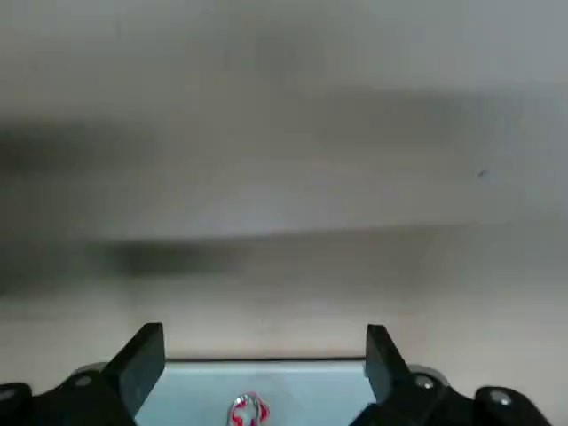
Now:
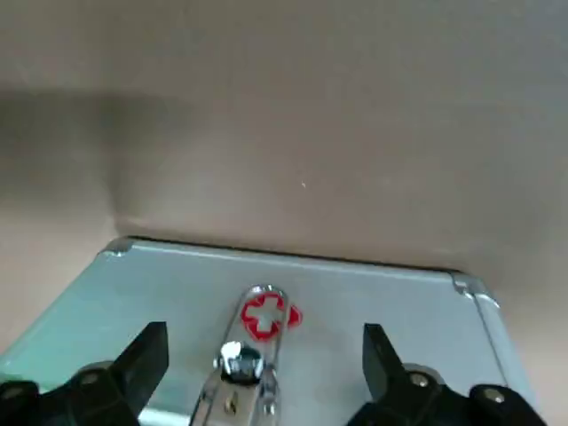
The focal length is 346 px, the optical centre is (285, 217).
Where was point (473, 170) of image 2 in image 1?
[359, 308]
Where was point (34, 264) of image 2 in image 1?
hidden
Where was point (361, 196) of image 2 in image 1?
[297, 325]
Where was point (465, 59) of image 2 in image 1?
[338, 261]
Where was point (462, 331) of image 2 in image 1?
hidden
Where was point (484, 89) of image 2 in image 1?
[352, 272]
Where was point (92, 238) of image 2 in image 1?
hidden
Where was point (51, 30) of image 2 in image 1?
[89, 258]
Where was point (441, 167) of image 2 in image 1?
[340, 307]
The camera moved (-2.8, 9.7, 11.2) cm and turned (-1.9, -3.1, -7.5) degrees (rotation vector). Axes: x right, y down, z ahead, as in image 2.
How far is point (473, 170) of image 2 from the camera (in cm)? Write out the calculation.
Same point in image 1: (359, 308)
Lens distortion: small
Without the rotation = (359, 308) rotated by (1.9, 3.1, 7.5) degrees = (366, 307)
Shift in y = 307 − 170 = 137 px
Pixels from centre = 307 − 217 = 90 px
Depth = (focal length × move down − pixels from centre × move ahead) ÷ shift = (346 × 9.7 − 90 × 11.2) ÷ 137 = (3356.2 − 1008) ÷ 137 = 2348.2 ÷ 137 = 17.1 cm
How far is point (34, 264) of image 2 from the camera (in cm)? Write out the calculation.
Same point in image 1: hidden, so can't triangulate
Depth by eye ≈ 27.6 cm
